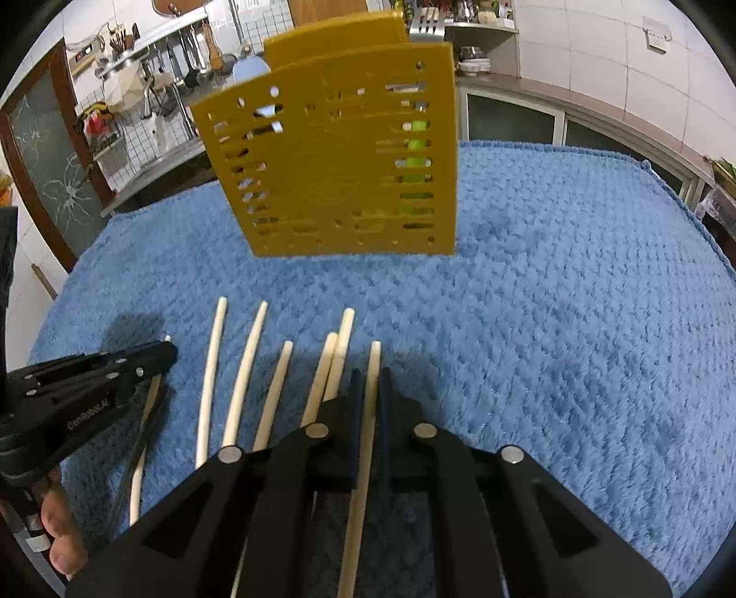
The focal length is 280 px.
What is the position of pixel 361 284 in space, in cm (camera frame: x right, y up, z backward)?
(-0.4, 1.1, -17.2)

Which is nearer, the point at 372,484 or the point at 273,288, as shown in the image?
the point at 372,484

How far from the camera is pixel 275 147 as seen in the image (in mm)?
139

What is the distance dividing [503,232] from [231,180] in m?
0.192

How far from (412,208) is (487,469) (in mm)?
139

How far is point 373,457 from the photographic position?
0.107 m

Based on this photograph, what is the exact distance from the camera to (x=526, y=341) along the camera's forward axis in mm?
130

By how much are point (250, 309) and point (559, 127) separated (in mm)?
1050

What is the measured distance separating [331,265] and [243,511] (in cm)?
15.8

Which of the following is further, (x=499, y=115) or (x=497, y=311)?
(x=499, y=115)

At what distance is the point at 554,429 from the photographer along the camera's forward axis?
0.322 ft

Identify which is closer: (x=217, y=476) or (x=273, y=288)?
(x=217, y=476)

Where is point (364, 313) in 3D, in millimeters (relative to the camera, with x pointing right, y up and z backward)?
(-3, -6, -158)

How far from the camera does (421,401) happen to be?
12.1cm

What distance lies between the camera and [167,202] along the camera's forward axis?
370 millimetres

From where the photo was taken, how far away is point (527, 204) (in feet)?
0.674

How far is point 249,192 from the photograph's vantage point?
0.166m

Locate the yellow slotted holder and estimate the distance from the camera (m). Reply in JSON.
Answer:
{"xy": [341, 166], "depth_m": 0.144}

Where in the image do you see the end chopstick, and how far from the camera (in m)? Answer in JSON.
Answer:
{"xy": [374, 364], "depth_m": 0.134}
